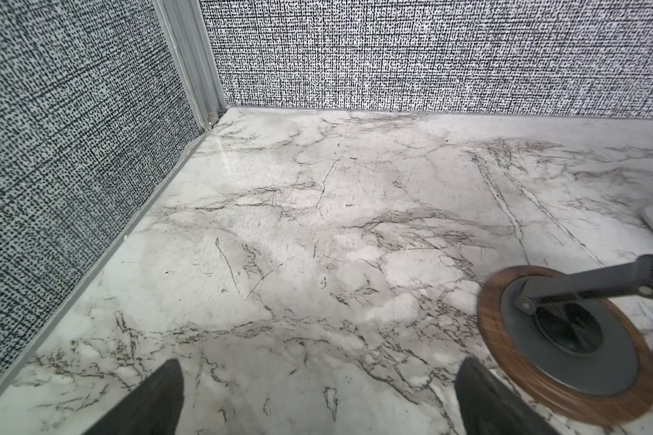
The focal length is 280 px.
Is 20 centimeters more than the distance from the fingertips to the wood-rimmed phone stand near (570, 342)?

yes

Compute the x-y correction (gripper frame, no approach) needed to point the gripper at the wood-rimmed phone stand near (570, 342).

right: 15.5 centimeters, down: 5.3 centimeters

